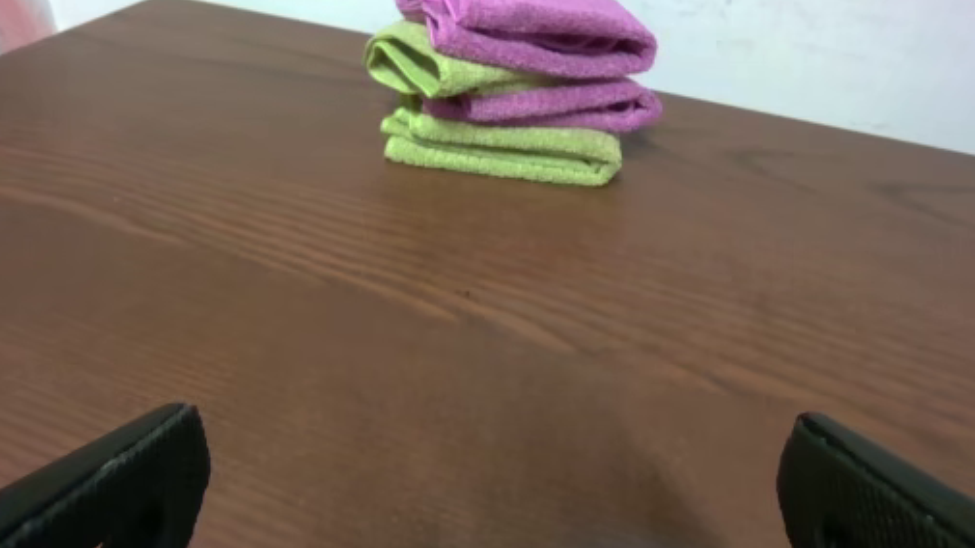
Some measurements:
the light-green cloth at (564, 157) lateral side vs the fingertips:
Right
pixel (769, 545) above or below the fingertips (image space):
Below
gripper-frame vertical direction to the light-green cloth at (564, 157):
Down
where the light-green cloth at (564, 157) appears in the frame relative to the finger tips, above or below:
Above
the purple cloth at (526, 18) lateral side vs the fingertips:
Right
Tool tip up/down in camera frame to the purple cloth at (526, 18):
Up
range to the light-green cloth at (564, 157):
0.427m
